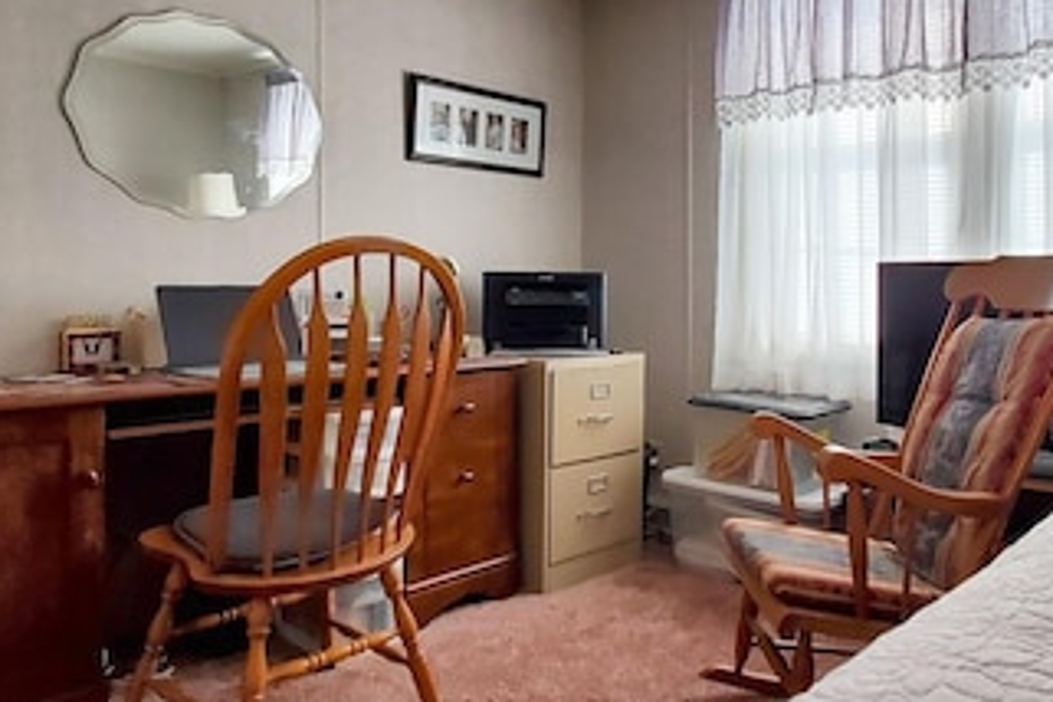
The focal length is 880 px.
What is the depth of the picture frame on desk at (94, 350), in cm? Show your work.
Endpoints: (59, 350), (120, 350)
True size ≈ 16.2 cm
Size in the image = 120 - 59 = 61 px
Depth = focal length · true size / size in the image = 880 · 16.2 / 61 = 233.7 cm
